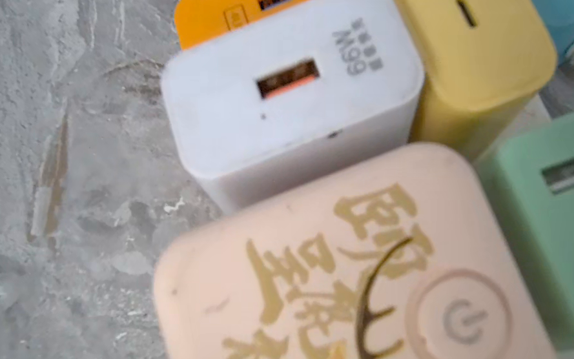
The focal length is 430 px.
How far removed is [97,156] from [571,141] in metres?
0.165

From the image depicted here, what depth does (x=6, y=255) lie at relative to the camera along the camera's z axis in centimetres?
17.5

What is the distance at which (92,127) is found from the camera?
18.8cm

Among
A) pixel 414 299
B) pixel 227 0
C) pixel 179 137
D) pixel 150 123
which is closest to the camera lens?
pixel 414 299

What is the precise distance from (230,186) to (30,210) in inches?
5.11

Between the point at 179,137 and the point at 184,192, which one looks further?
the point at 184,192

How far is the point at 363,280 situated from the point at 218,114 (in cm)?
4.3

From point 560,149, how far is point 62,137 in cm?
18.0

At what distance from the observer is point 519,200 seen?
79 millimetres

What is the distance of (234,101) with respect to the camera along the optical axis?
9.0 cm

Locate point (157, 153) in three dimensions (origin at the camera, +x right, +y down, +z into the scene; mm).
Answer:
(-52, -8, 181)

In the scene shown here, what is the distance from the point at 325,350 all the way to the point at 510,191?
4.6 centimetres

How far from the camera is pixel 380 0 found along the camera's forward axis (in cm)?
9.4

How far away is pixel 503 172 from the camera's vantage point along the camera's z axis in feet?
0.268

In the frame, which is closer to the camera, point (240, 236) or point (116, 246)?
point (240, 236)

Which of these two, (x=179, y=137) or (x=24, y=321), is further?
(x=24, y=321)

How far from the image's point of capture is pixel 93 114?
190 millimetres

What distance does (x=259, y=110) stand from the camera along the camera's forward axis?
0.088 m

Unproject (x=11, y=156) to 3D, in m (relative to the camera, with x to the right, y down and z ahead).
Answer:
(-0.113, -0.007, 0.189)

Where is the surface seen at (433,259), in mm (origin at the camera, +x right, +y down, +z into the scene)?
(24, 12, 68)

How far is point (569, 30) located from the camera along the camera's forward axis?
0.147 meters

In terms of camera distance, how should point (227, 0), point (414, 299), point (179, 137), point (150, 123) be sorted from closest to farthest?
point (414, 299), point (179, 137), point (227, 0), point (150, 123)
